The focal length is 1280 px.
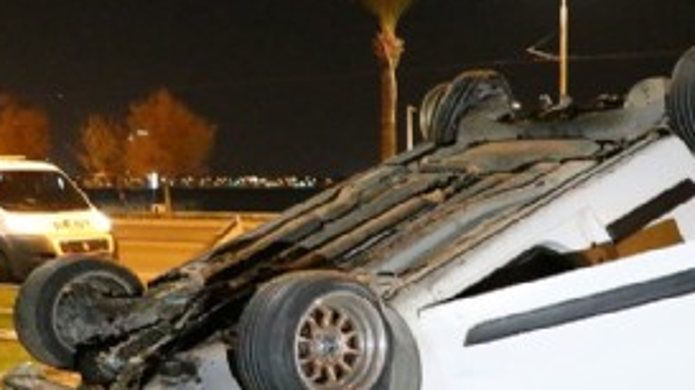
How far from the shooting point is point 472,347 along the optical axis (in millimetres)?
4431

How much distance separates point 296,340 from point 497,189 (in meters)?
1.36

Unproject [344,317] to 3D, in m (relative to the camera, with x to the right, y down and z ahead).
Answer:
(-0.01, 0.40, 4.15)

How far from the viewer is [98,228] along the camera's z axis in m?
17.6

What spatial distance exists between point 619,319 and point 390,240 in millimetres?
927

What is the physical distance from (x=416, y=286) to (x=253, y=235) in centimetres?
149

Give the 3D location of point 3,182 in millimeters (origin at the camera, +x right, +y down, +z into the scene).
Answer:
(-4786, -175, 17722)

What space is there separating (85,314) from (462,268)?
1.81 m

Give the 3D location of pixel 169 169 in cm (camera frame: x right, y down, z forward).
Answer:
(-1000, -141, 7165)

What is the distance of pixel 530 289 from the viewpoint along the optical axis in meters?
4.49

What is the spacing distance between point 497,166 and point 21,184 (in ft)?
43.7

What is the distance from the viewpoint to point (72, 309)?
214 inches

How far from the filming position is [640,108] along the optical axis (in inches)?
209

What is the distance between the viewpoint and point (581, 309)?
452 cm

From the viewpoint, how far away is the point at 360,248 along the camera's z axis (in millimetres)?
5053

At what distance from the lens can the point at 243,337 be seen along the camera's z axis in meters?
4.04

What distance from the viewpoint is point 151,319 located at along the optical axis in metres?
5.21

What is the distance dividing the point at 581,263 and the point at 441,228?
56 centimetres
